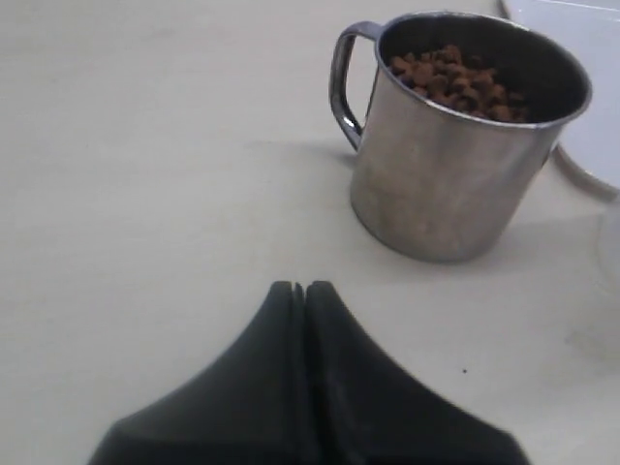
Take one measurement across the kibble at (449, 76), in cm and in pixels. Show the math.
Actual span ≈ 6.0 cm
Edges: (404, 55), (532, 114)
Apparent span = sqrt((532 - 404)^2 + (114 - 55)^2) = 141 px
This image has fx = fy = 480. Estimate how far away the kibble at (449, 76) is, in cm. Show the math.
Distance = focal length * actual span / apparent span = 480 * 6.0 / 141 = 20.4 cm
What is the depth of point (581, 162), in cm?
26.7
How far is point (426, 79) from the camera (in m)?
0.190
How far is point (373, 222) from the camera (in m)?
0.218
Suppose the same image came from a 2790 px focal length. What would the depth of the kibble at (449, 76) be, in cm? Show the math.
Distance = focal length * actual span / apparent span = 2790 * 6.0 / 141 = 118.7 cm
